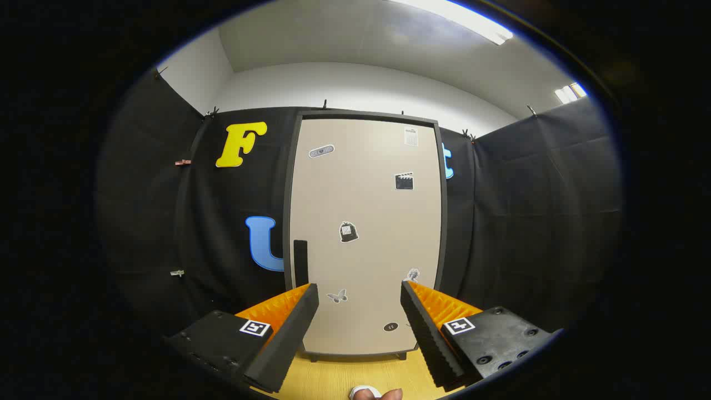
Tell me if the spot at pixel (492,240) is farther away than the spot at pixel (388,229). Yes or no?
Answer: yes
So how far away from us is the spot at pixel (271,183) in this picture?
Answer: about 0.773 m
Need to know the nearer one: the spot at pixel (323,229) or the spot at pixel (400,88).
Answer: the spot at pixel (323,229)
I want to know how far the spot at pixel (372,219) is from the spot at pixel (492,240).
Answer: about 0.817 m
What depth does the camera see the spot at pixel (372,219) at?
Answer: about 0.385 m
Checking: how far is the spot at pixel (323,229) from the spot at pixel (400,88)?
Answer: about 1.257 m
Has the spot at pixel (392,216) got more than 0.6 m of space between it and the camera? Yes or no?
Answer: no
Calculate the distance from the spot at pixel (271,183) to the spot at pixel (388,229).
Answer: about 0.640 m
